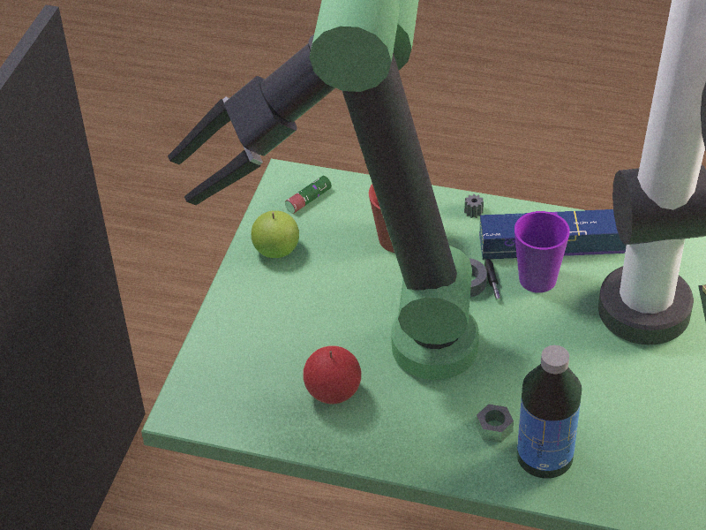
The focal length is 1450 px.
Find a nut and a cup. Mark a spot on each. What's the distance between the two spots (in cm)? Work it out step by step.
Nut: pixel (494, 430), depth ~ 169.2 cm
Cup: pixel (540, 249), depth ~ 180.1 cm
Difference across the image ~ 22.3 cm
Depth difference = 180.1 - 169.2 = 10.9 cm
Distance = sqrt(difference across the image**2 + depth difference**2) = sqrt(22.3**2 + 10.9**2) = 24.8 cm
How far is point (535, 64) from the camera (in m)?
3.312
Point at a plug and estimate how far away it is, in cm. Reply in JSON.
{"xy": [491, 277], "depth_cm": 187.7}
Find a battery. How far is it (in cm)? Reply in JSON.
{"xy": [308, 194], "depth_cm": 198.9}
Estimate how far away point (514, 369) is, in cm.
178.3
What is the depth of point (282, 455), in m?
1.702
